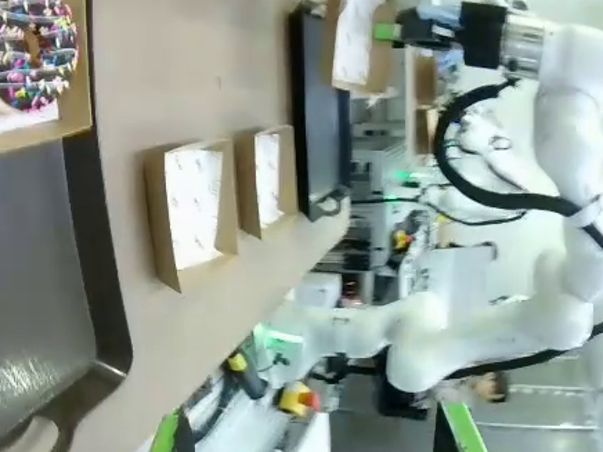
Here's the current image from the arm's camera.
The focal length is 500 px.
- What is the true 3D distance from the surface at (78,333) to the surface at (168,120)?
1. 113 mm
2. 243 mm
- 2
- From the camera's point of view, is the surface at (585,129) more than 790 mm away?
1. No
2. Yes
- 1
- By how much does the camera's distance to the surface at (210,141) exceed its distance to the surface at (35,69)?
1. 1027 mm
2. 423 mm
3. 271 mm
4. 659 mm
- 3
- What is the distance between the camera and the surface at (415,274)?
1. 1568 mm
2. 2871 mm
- 2
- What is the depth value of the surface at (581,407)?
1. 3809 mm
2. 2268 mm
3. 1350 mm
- 1
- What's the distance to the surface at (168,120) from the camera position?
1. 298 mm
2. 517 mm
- 2
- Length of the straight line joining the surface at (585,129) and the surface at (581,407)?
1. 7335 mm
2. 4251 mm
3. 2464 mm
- 2
